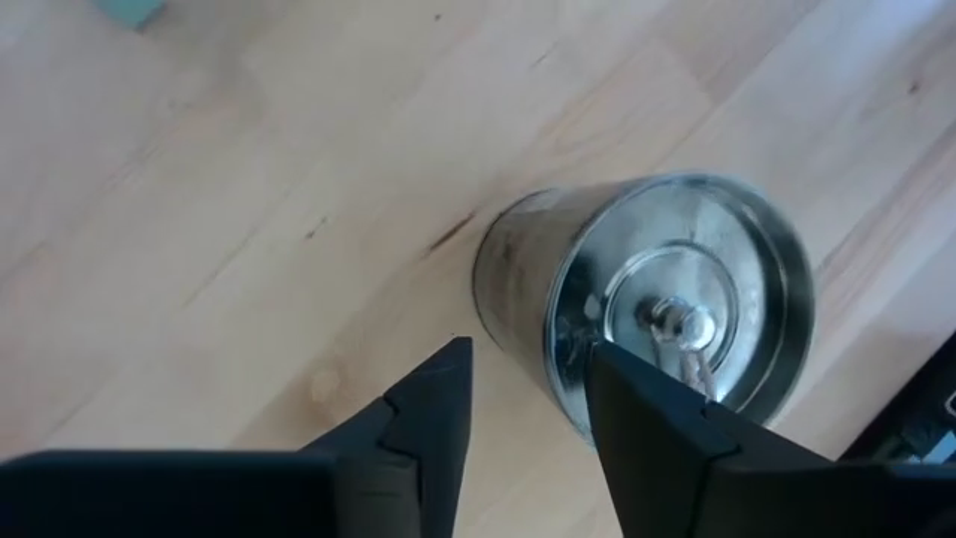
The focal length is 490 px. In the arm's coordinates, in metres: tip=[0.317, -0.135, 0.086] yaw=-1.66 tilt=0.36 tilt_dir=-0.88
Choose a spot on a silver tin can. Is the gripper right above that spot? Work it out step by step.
Silver tin can: at (672, 247)
Spot straight below the gripper: (449, 299)
Error right in the picture ≈ 0.039 m
Error up in the picture ≈ 0.025 m
Picture right, in the arm's axes = (cos(yaw), sin(yaw)) = (cos(-1.66), sin(-1.66)) = (-0.089, -0.996)
Picture up, in the arm's axes = (-sin(yaw), cos(yaw)) = (0.996, -0.089)
Move = error right * picture right + error up * picture up = 0.039 * (-0.089, -0.996) + 0.025 * (0.996, -0.089) = (0.021, -0.041) m
Goal = tip + move = (0.317, -0.135) + (0.021, -0.041) = (0.338, -0.176) m
Length of the move = sqrt(0.021^2 + (-0.041)^2) = 0.046 m
Lined up (within 0.02 m)? 0.046 >= 0.02, so no
